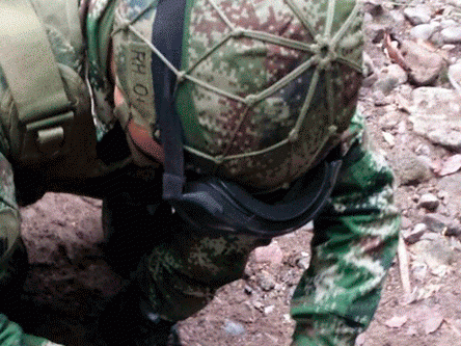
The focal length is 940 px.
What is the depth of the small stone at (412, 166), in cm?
364.3
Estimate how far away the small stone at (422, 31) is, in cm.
415.2
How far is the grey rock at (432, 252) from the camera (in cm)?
340.8
